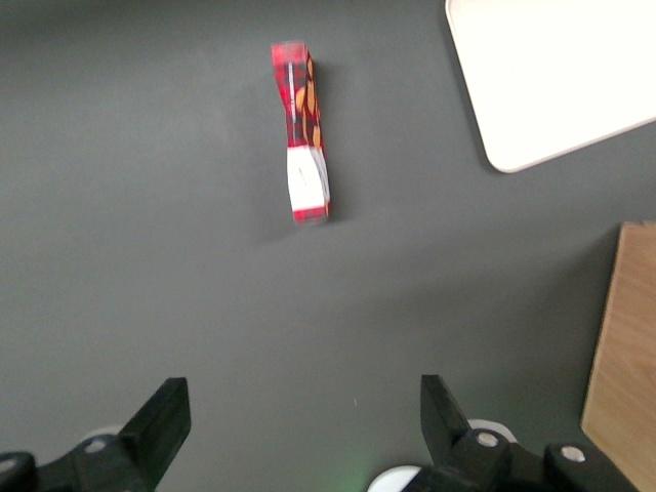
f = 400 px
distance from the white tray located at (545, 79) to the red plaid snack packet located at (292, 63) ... 35.5 cm.
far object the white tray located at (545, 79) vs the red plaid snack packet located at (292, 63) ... The white tray.
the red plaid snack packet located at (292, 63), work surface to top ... 10.0 cm.
